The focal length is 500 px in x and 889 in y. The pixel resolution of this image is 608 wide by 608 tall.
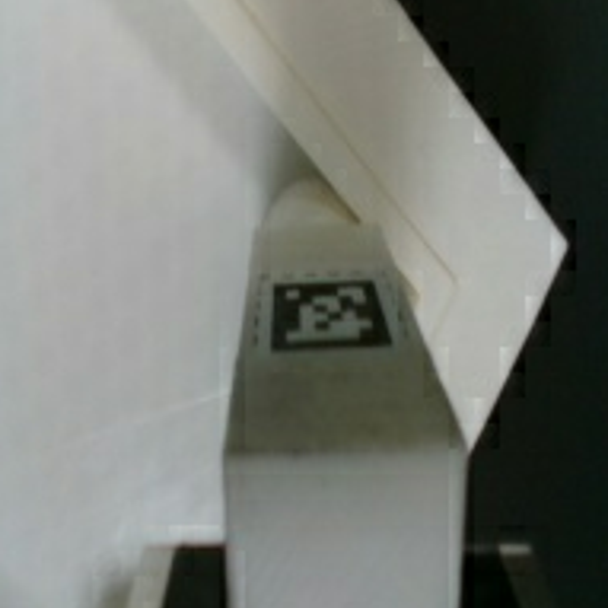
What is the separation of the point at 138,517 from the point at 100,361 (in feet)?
0.104

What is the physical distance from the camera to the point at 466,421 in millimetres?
133

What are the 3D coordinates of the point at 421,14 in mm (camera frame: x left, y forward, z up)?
(-33, 141, 45)

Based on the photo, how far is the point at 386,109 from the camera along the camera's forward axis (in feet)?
0.384

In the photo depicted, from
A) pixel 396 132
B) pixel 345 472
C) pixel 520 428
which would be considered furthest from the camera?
pixel 520 428

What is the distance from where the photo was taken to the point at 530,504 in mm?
172

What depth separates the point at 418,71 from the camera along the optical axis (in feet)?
0.379

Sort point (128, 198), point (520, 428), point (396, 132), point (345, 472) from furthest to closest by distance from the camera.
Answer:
point (520, 428) > point (128, 198) > point (396, 132) > point (345, 472)

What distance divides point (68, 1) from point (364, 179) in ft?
0.271

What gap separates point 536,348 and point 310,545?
0.124m

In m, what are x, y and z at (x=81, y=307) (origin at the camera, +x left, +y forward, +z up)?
(0.066, 0.148, -0.001)

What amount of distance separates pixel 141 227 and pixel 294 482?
9.9cm

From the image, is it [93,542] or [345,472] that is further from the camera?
[93,542]

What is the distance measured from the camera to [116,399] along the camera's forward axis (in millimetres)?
154

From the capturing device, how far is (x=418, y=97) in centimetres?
11.7

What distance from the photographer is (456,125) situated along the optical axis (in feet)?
0.389

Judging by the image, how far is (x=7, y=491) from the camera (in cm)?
15.8

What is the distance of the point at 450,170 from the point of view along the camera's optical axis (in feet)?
0.396

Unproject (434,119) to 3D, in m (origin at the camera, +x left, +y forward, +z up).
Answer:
(-0.030, 0.118, 0.024)

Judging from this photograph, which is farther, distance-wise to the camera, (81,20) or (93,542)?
(93,542)

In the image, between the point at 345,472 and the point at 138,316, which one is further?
the point at 138,316

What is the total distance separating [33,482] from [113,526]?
2.5 centimetres

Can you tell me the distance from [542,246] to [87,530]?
143 mm
